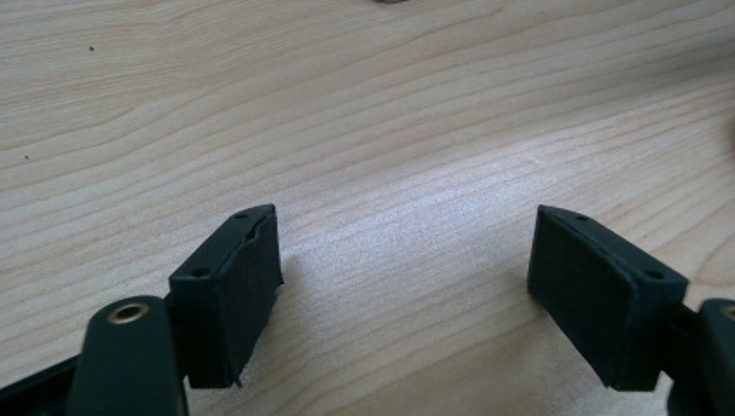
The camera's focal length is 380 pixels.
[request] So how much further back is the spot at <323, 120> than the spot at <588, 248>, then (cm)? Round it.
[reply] 6 cm
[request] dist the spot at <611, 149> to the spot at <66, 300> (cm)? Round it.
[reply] 17 cm
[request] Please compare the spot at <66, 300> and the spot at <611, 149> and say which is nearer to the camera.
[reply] the spot at <66, 300>
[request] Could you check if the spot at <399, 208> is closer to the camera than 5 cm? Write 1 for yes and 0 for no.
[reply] 0
